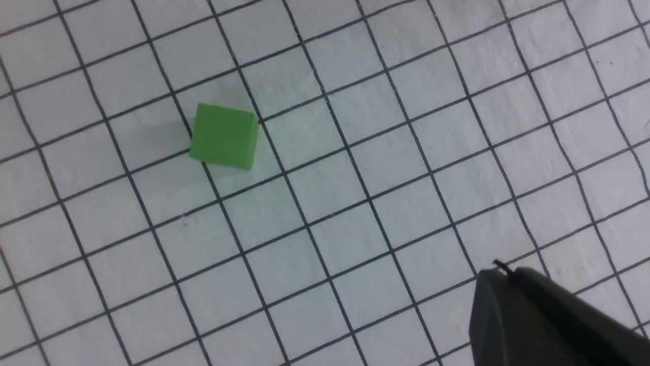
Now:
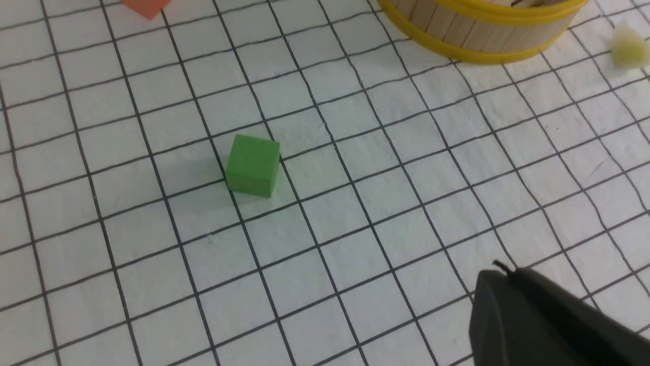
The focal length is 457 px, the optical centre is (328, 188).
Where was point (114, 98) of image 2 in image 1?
[50, 45]
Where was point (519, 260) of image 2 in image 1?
[539, 236]
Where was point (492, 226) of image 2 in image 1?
[513, 197]
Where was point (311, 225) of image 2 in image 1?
[298, 201]
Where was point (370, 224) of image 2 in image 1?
[368, 199]
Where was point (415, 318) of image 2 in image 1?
[415, 303]
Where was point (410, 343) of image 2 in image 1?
[408, 329]
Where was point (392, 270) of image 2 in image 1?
[391, 251]
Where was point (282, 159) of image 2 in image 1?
[262, 120]
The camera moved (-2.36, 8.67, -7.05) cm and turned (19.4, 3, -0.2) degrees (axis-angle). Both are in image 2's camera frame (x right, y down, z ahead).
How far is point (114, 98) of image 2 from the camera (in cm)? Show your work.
Same point in image 1: (50, 45)
Lens distortion: small
Corrected for the turn = (50, 45) rotated by (-19.4, -3, 0.2) degrees = (30, 201)
Disparity in y = 201 − 98 = 103 px
Pixels from centre = 201 − 188 = 13 px
Depth = (focal length × move down − pixels from centre × move ahead) ÷ disparity = (457 × 8.67 − 13 × (-7.05)) ÷ 103 = (3962.19 − (-91.65)) ÷ 103 = 4053.84 ÷ 103 = 39.4 cm
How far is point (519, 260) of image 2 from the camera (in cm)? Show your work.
Same point in image 1: (539, 236)
Lens distortion: small
Corrected for the turn = (539, 236) rotated by (-19.4, -3, 0.2) degrees = (529, 402)
Disparity in y = 402 − 260 = 142 px
Pixels from centre = 402 − 188 = 214 px
Depth = (focal length × move down − pixels from centre × move ahead) ÷ disparity = (457 × 8.67 − 214 × (-7.05)) ÷ 142 = (3962.19 − (-1508.7)) ÷ 142 = 5470.89 ÷ 142 = 38.5 cm
